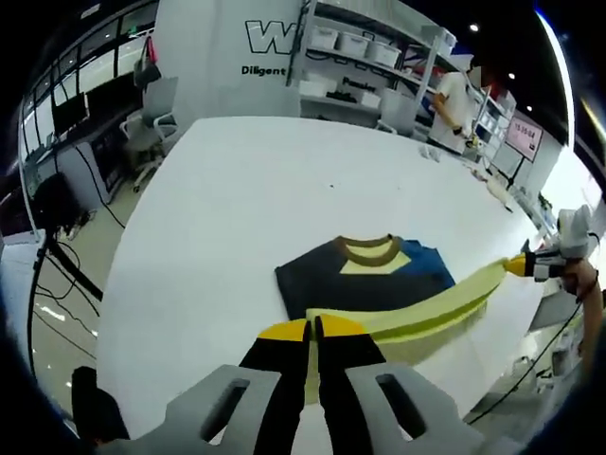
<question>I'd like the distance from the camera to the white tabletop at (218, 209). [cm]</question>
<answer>37.6 centimetres</answer>
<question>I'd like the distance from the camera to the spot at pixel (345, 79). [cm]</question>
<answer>211.4 centimetres</answer>
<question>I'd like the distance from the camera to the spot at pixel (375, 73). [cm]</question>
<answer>208.9 centimetres</answer>
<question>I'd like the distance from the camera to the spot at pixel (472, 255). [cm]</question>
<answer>41.3 centimetres</answer>
